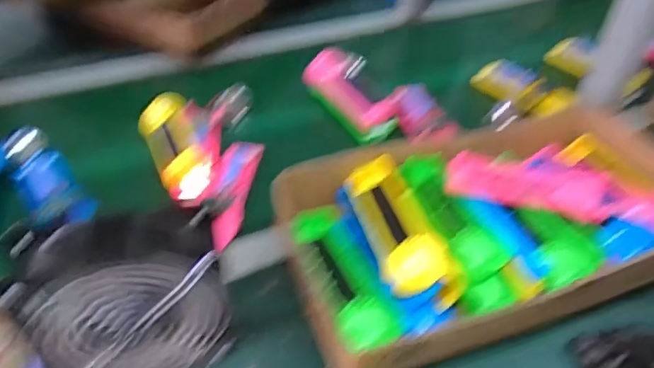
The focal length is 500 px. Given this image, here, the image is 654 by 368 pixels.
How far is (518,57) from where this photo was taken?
1.23m

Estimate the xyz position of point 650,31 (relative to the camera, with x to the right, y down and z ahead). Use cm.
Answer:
(37.4, -17.7, 58.0)

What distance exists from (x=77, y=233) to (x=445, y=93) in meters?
0.97

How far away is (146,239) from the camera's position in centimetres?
36.1

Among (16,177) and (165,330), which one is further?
(16,177)

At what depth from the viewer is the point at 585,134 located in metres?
0.61

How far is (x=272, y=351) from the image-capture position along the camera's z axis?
443mm

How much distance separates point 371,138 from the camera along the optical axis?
69.2 centimetres

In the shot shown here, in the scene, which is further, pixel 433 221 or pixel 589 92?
pixel 589 92

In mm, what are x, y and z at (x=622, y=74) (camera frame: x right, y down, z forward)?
(364, -135, 617)

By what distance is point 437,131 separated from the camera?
67.1 centimetres

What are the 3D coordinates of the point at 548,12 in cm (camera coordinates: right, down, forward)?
(51.1, -39.5, 115.4)

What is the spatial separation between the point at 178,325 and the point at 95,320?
0.198 feet

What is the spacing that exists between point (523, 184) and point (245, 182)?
0.31 meters

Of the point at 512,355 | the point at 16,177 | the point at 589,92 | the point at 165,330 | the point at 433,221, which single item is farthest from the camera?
the point at 589,92

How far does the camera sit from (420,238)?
47.5cm

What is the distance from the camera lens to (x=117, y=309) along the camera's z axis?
1.179 feet

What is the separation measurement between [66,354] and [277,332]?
172 millimetres

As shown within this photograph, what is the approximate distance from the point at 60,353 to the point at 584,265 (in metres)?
0.44

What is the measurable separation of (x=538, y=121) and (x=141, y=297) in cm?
51.8

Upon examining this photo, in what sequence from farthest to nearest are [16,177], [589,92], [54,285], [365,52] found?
[365,52], [589,92], [16,177], [54,285]

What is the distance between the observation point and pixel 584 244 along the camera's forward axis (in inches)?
18.66

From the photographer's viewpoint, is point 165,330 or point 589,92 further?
point 589,92
